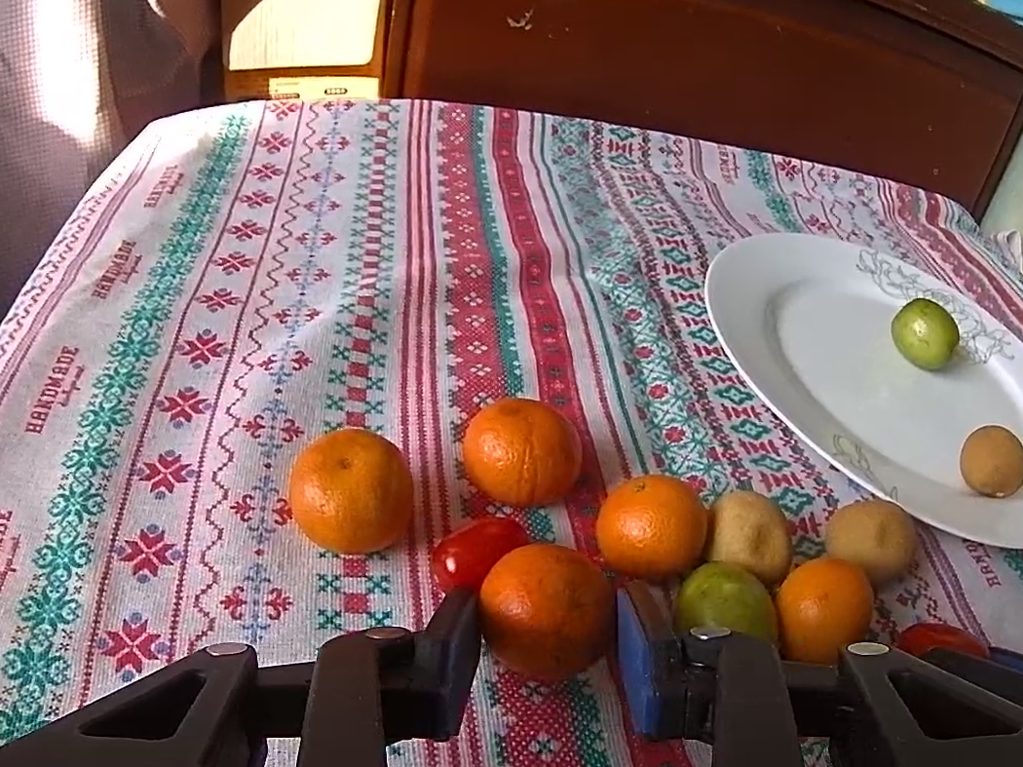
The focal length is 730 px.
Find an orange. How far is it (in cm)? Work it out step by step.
Position in the image: (547, 609)
Edges: (546, 544), (546, 682)
Apparent span = 682 − 544 = 138 px
Actual span ≈ 2.9 cm
Depth = focal length × actual span ÷ apparent span = 730 × 2.9 ÷ 138 = 15.3 cm
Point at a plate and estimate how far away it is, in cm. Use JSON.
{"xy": [806, 377], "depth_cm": 28.1}
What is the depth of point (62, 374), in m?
0.206
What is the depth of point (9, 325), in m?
0.221
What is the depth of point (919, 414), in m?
0.281
